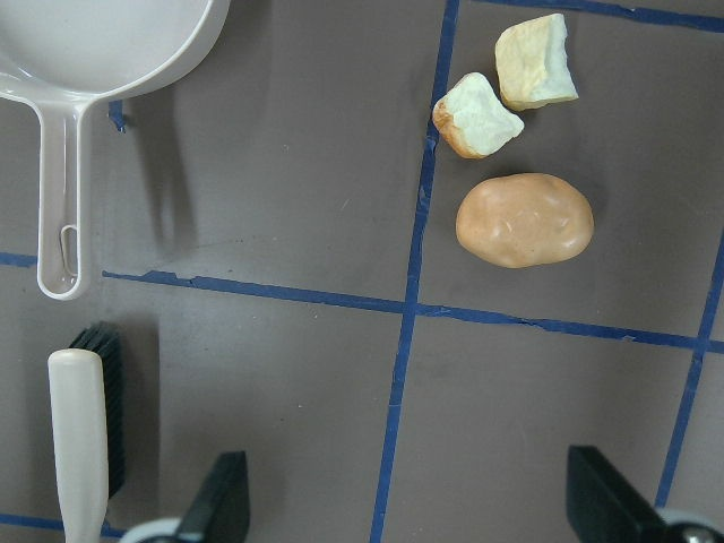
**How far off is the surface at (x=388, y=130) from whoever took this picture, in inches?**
15.7 in

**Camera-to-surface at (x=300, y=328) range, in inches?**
16.9 in

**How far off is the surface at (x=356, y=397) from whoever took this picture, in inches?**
17.3 in

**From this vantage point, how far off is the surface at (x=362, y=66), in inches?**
15.4 in

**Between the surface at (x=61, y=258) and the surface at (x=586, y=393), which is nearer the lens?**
the surface at (x=61, y=258)

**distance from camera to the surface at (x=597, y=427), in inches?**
17.2 in

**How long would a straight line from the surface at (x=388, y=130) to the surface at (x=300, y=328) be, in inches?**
6.7 in

